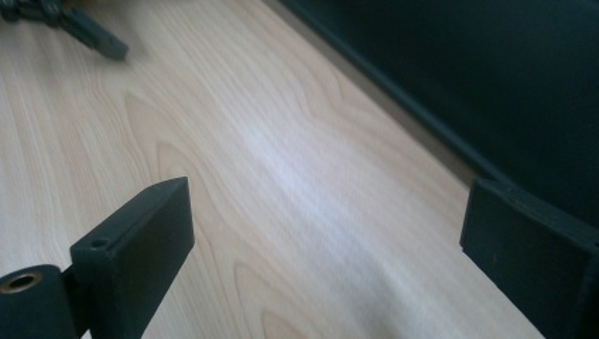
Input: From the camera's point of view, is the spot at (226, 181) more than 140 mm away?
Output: Yes
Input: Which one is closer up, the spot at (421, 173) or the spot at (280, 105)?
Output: The spot at (421, 173)
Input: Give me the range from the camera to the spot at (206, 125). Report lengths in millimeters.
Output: 214 mm
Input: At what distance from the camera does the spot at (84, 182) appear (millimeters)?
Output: 196 mm
